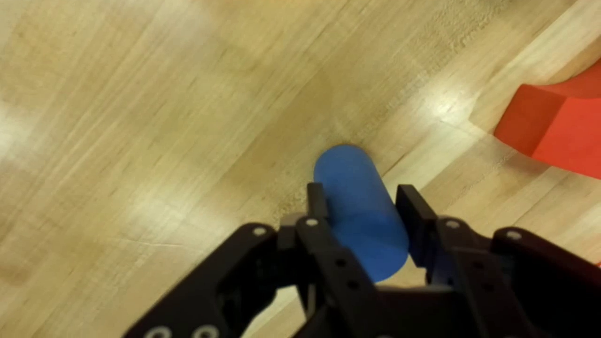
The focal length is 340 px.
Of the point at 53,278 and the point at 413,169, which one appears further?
the point at 53,278

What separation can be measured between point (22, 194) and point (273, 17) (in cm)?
19.0

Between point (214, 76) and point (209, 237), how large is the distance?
110 mm

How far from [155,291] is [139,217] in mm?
66

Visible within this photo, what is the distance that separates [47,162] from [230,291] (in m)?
0.181

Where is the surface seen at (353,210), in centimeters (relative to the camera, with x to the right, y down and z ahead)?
(2.1, 1.7, 14.1)

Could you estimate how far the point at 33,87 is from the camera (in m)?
0.189

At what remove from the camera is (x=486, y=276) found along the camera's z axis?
91 mm

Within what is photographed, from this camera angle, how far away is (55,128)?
199 millimetres

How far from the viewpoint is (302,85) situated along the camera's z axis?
0.641ft

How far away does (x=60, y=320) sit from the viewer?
0.264 meters

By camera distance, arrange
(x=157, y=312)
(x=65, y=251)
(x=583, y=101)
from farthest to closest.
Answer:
(x=65, y=251) → (x=583, y=101) → (x=157, y=312)

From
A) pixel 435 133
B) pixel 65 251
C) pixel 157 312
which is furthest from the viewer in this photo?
pixel 65 251

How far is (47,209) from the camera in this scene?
0.727 ft

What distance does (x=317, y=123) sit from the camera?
20.5cm

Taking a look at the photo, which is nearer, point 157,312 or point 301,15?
point 157,312

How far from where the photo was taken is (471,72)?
7.65 inches

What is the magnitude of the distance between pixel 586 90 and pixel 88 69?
0.859 ft

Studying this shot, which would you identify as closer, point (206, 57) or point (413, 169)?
point (206, 57)

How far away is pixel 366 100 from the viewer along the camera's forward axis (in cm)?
20.0

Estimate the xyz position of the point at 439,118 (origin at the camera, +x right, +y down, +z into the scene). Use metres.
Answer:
(0.082, -0.030, 0.205)

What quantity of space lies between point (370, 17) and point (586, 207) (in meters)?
0.201

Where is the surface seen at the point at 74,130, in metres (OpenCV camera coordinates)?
(-0.132, -0.022, 0.200)
